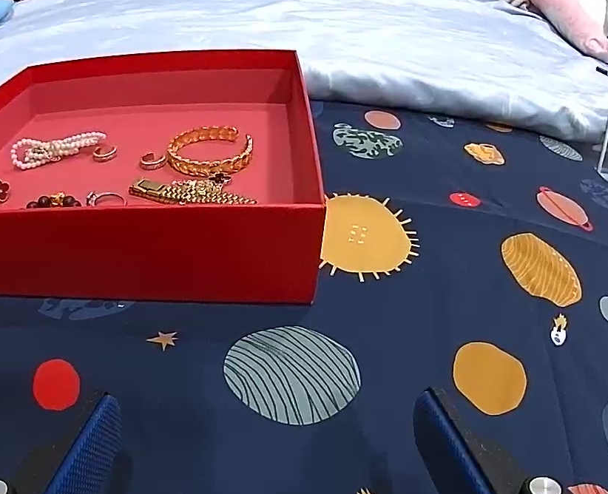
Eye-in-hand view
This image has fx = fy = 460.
- What depth does the camera see the pale blue blanket at (x=339, y=26) at? Use a full sentence.
- The distance from the camera to the pale blue blanket at (x=339, y=26) comes out to 52.9cm.
- Is the separation between the gold link strap at (x=191, y=191) and the camera under 50cm? (Y/N)
- Y
- How far off is the point at (x=178, y=117) from whoever took this picture? Use a full sentence.
- The point at (x=178, y=117) has a depth from the camera of 34.5cm.
- From this vantage point, how far off is the point at (x=382, y=25)? Use a full sentence.
- Measured from the camera, the point at (x=382, y=25) is 56.9cm away.
- What's the distance from my viewpoint to the red tray at (x=102, y=263)? Use a full sentence.
- The picture puts the red tray at (x=102, y=263) at a depth of 17.3cm.
- Of the point at (x=518, y=167) and the point at (x=32, y=413), which has the smaller depth? Use a full sentence.
- The nearer to the camera, of the point at (x=518, y=167) and the point at (x=32, y=413), is the point at (x=32, y=413).
- Range to the point at (x=540, y=80)? Use a full sentence.
- From the lens, the point at (x=540, y=80) is about 45.6cm away.
- If I'm looking through this camera, how far away is the point at (x=557, y=122)? Use a full sentence.
- The point at (x=557, y=122) lies at roughly 39.2cm from the camera.
